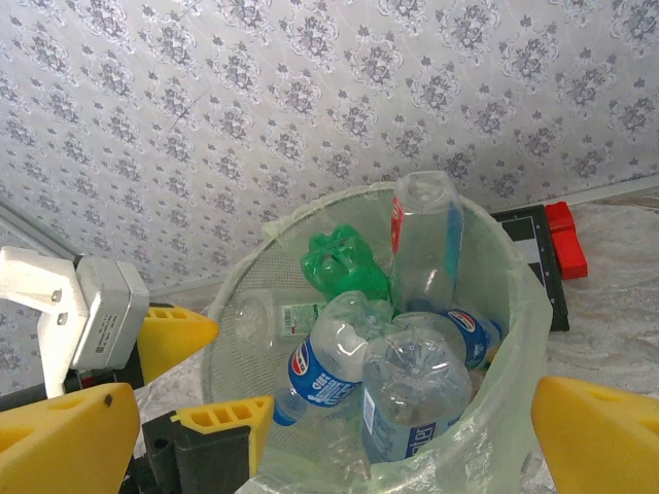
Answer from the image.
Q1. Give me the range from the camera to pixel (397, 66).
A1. 51.2 centimeters

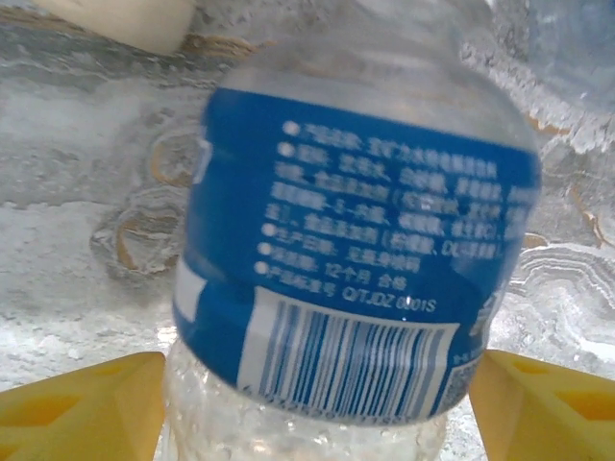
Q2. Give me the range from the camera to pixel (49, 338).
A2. 11.1 centimeters

